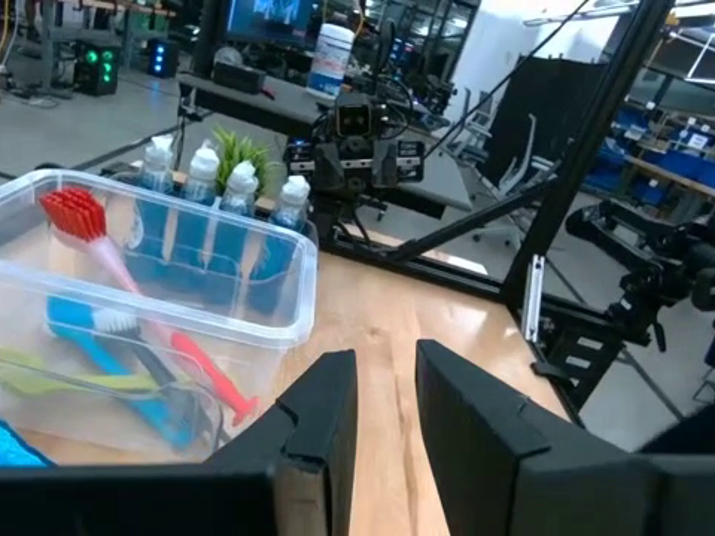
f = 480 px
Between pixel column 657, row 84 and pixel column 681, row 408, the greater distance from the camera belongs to pixel column 657, row 84.
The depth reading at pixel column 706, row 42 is four hundred forty-eight centimetres.
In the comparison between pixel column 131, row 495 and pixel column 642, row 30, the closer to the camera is pixel column 131, row 495.
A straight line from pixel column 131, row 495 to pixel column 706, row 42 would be five hundred eighty-three centimetres long.
